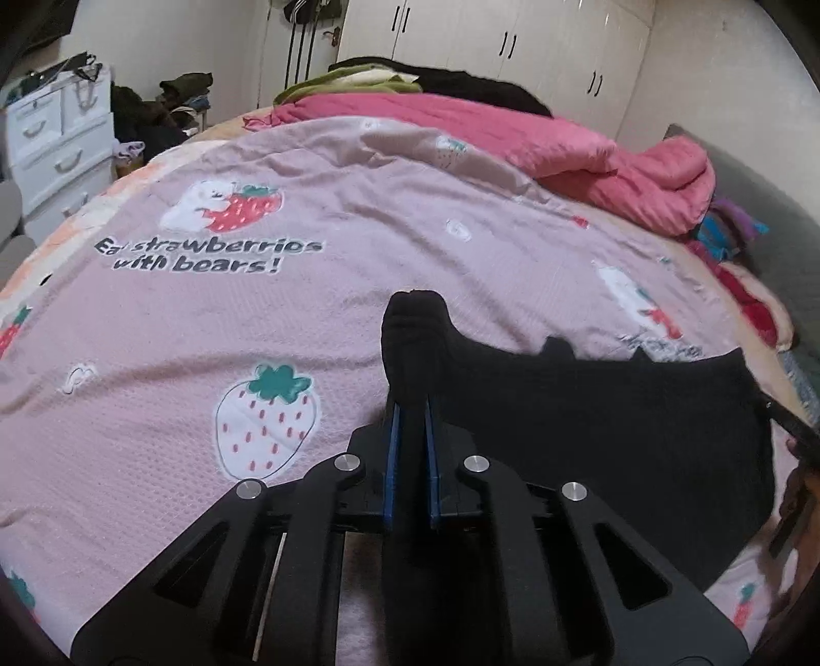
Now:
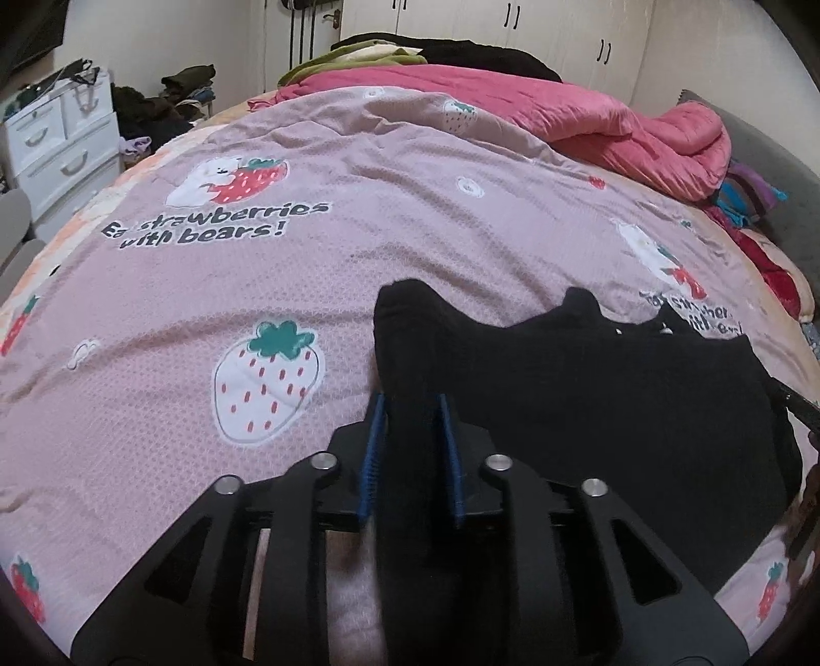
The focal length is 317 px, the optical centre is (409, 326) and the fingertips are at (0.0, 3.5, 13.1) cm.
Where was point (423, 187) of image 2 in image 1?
[412, 229]
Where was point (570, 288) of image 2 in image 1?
[549, 336]
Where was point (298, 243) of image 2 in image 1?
[292, 283]
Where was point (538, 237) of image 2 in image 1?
[520, 282]
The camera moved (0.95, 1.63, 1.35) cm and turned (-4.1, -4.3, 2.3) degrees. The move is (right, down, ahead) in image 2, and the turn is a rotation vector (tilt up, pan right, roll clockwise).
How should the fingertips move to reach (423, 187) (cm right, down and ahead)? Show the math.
In image 1: (412, 229)
Lens distortion: too large to triangulate
Depth: about 29.0 cm
Right of the camera: about 1.3 cm
Down from the camera: about -13.7 cm
From the fingertips = (right, down, depth) - fingertips = (1.3, -13.7, 29.0) - (0.0, 3.5, 13.1) = (1.3, -17.2, 15.9) cm
Between the fingers? no
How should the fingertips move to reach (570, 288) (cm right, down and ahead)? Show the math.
In image 1: (549, 336)
Lens distortion: too large to triangulate
Depth: about 22.2 cm
Right of the camera: about 12.5 cm
Down from the camera: about -2.9 cm
From the fingertips = (right, down, depth) - fingertips = (12.5, -2.9, 22.2) - (0.0, 3.5, 13.1) = (12.5, -6.4, 9.1) cm
Between the fingers? no
